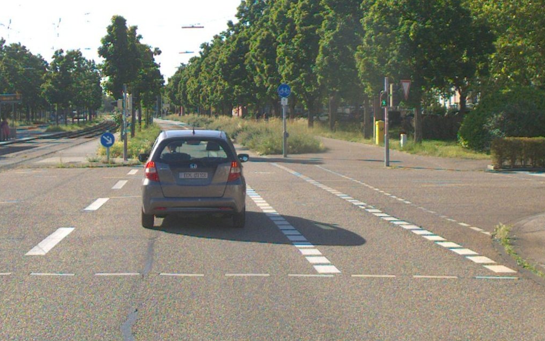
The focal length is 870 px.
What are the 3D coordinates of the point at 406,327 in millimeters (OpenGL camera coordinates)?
(1101, -1228, -7318)

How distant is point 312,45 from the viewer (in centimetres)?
6300

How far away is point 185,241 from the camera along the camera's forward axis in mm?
12477

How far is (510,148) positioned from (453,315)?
2551cm

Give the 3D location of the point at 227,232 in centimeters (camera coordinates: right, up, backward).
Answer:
(-71, -91, -1354)

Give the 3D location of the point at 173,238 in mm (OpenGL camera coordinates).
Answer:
(-1442, -938, -12702)

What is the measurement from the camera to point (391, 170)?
3208 cm

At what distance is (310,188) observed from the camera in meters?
23.1

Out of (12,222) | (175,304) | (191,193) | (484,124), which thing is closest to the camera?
(175,304)

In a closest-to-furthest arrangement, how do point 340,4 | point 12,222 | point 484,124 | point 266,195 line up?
1. point 12,222
2. point 266,195
3. point 484,124
4. point 340,4

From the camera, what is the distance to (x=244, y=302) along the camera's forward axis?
8.14 m

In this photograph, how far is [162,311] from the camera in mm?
7621

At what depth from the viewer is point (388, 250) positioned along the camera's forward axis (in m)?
11.8

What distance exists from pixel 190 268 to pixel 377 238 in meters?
3.81

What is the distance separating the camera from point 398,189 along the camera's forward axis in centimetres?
2256

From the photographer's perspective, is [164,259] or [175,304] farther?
[164,259]

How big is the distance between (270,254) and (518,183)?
15.4 m

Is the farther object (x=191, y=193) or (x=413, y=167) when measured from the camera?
(x=413, y=167)

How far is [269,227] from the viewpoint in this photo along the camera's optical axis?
14.2 meters

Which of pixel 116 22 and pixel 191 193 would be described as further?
pixel 116 22

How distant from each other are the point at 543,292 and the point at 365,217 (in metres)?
7.25

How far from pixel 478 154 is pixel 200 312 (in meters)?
31.6

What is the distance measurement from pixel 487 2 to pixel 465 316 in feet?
133
